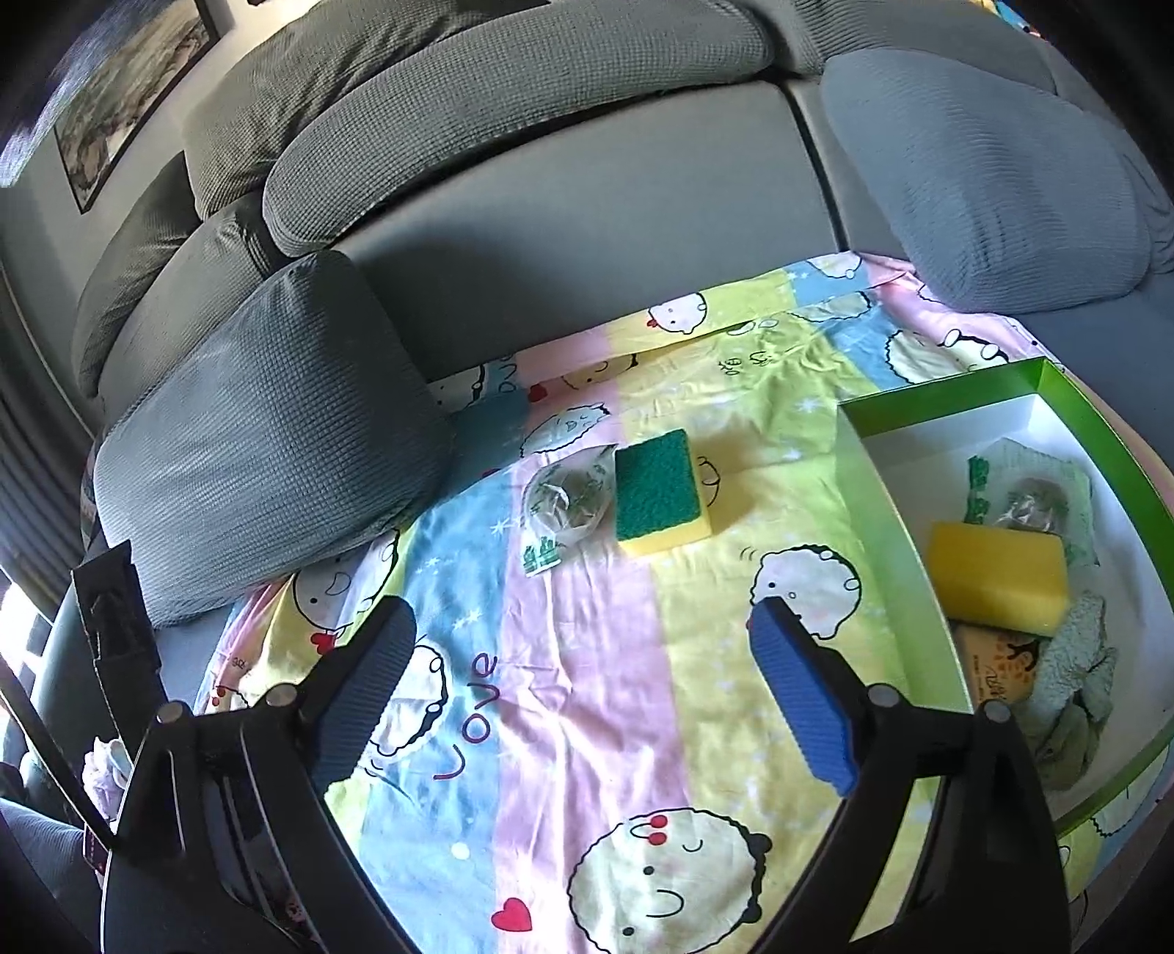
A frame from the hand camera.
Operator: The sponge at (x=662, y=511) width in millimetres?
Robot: about 63 mm
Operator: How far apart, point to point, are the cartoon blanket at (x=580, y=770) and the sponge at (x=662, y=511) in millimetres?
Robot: about 177 mm
